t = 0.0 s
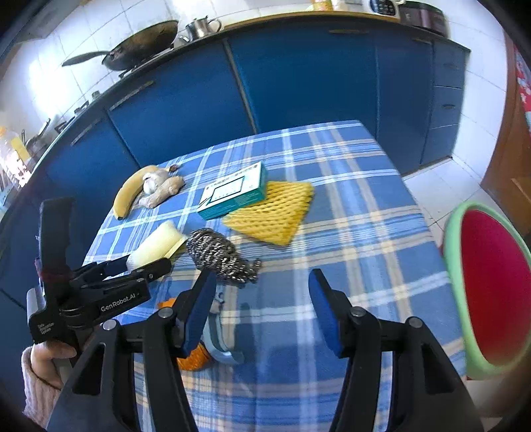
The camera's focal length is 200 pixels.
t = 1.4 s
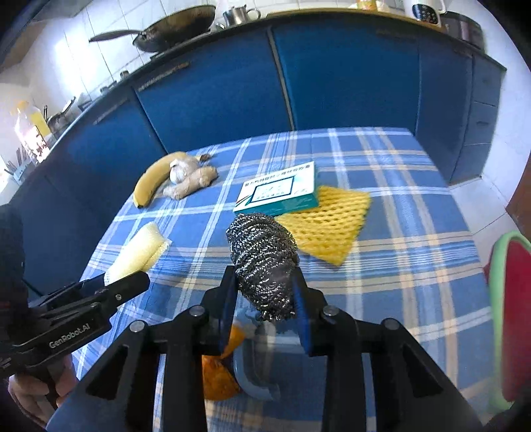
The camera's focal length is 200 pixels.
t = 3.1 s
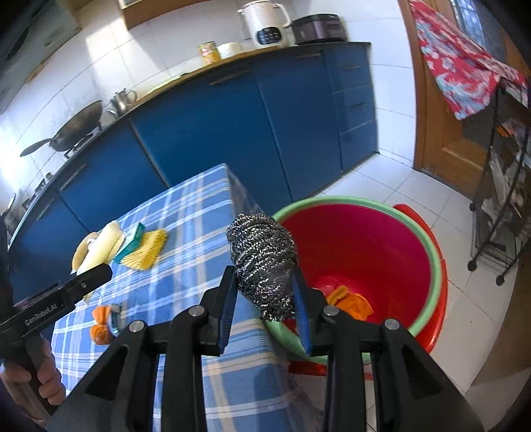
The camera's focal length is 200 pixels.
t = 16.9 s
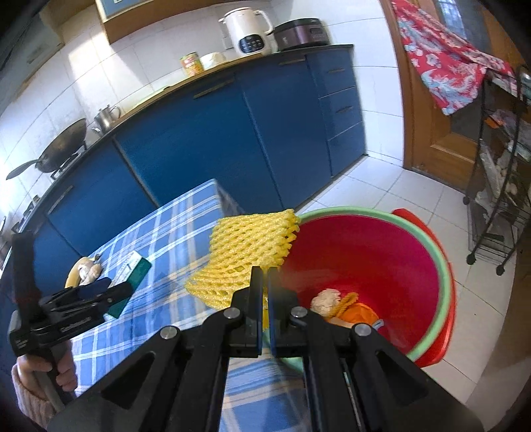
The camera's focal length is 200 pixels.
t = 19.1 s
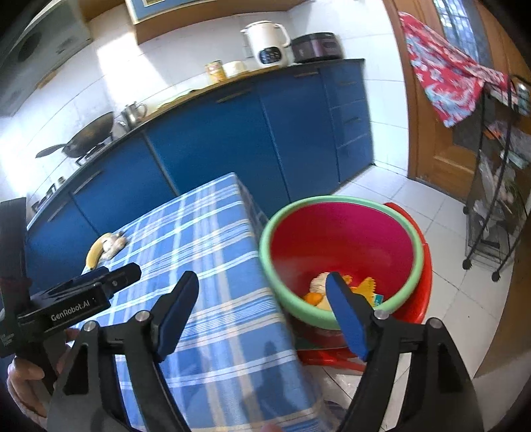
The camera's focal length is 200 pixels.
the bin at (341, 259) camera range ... 17.5 in
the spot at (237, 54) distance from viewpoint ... 39.1 in
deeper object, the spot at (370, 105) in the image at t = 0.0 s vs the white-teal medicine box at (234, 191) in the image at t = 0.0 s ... The spot at (370, 105) in the image at t = 0.0 s
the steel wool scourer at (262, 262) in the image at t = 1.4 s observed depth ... 4.4 in
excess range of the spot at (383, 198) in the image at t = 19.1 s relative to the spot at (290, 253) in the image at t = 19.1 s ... 26.6 in
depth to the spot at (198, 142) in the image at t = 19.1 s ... 27.7 in
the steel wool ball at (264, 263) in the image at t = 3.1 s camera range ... 4.3 in
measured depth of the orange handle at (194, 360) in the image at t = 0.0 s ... 5.1 in
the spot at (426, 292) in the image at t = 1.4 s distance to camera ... 4.7 in
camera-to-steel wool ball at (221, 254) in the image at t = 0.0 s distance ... 6.9 in
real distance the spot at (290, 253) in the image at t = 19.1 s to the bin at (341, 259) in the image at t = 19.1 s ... 5.7 in
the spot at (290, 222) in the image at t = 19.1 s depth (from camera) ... 14.1 in
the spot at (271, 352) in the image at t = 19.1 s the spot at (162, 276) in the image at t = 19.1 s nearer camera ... The spot at (271, 352) in the image at t = 19.1 s
